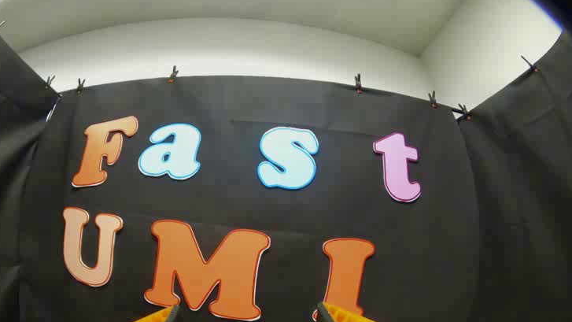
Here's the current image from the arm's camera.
Q: Report the depth value at the surface at [373, 315]. I need it in cm.
A: 56.0
Q: How far would I have to move to get from the surface at [229, 138] to the surface at [396, 308] in a straight line, in cm?
A: 76.5
Q: Need the closer of the surface at [390, 110] and the surface at [216, 219] to the camera.
A: surface at [216, 219]
Q: For this image, is the surface at [396, 308] less than 23 cm away from the camera? Answer yes or no.
A: no
Q: The surface at [85, 97] is how far from the camera, in cm?
A: 90.8
